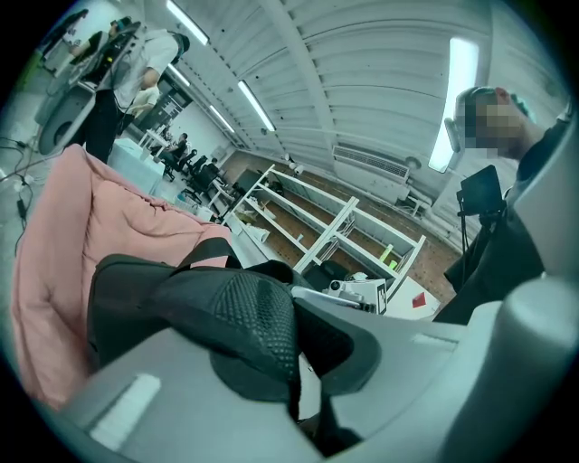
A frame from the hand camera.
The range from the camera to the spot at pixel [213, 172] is 3.58 m.
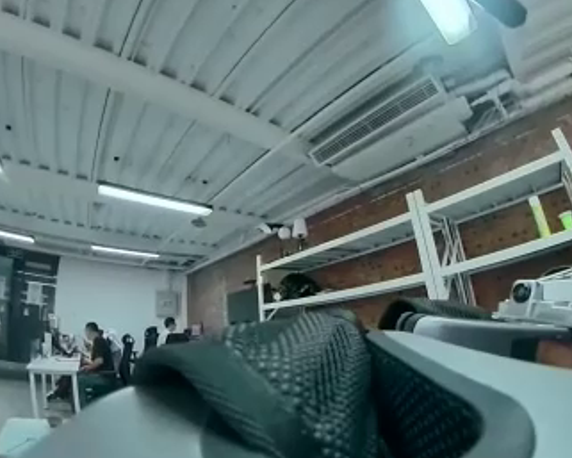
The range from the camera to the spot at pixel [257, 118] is 2.21 m.
